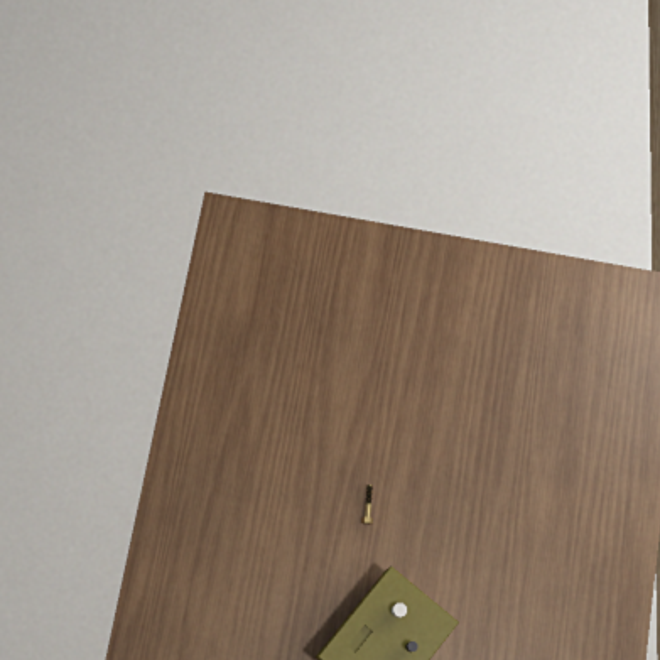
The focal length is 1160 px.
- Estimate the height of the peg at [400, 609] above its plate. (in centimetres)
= 1.0
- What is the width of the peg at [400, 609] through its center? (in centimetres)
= 0.8
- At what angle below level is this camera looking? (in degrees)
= 73
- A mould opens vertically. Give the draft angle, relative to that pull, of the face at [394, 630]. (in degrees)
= 90
